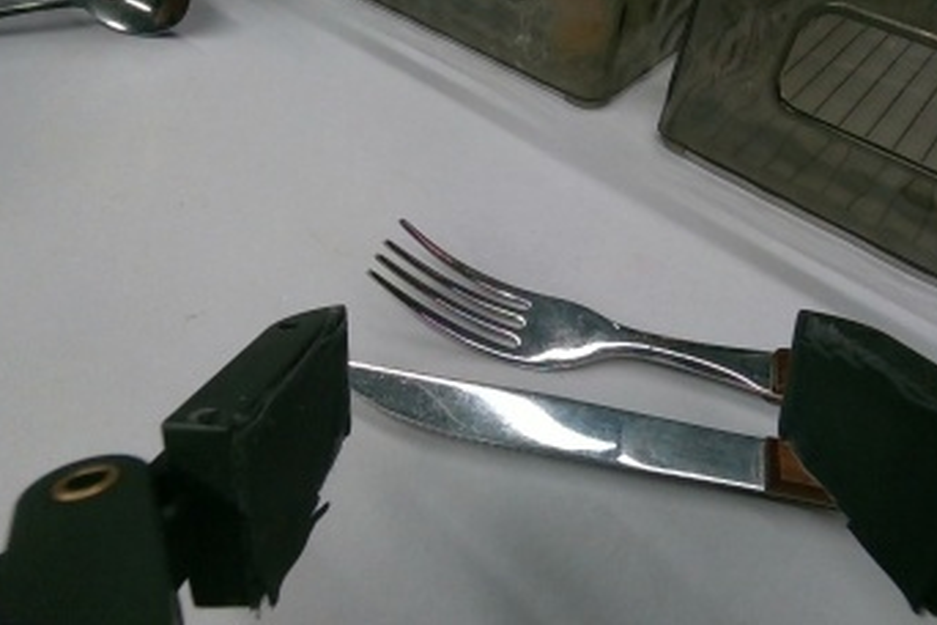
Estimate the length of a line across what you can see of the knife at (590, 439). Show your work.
Actual span: about 1.4 cm
Opposite edges: (586, 460), (597, 403)
Span in pixels = sqrt((597 - 586)^2 + (460 - 403)^2) = 58 px
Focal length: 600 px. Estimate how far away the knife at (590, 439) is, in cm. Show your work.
Distance = focal length * actual span / span in pixels = 600 * 1.4 / 58 = 14.5 cm
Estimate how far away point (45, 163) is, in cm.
20.0
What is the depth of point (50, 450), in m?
0.137
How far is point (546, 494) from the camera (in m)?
0.133
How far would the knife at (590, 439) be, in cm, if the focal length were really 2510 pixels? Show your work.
Distance = focal length * actual span / span in pixels = 2510 * 1.4 / 58 = 60.6 cm
